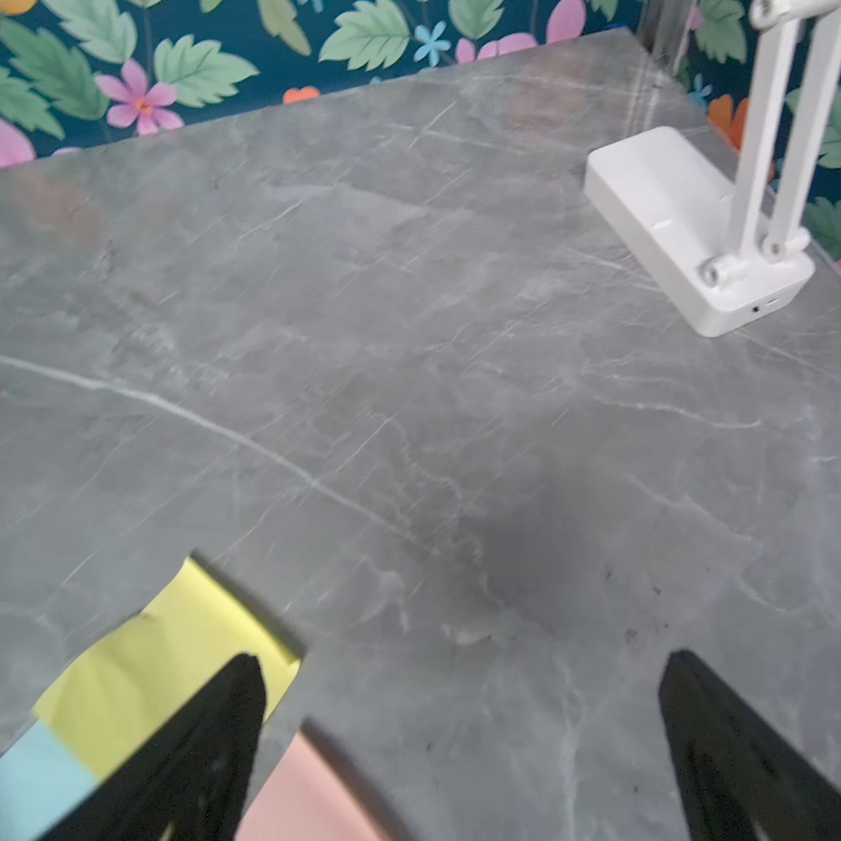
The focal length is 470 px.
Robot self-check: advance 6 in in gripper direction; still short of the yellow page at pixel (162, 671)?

nope

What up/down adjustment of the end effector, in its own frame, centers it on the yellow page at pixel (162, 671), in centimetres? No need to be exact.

down 9 cm

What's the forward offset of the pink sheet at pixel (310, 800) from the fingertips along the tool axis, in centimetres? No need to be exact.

~4 cm

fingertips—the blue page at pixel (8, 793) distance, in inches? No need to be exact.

~9 in

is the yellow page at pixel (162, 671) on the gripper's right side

nope

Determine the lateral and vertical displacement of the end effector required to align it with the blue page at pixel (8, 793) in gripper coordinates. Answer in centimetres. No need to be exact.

left 17 cm, down 12 cm

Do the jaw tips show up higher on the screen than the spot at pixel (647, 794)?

yep

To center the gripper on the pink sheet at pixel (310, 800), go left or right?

left

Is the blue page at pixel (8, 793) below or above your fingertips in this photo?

below

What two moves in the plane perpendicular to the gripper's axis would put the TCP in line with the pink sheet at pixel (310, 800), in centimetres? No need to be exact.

left 6 cm, down 12 cm

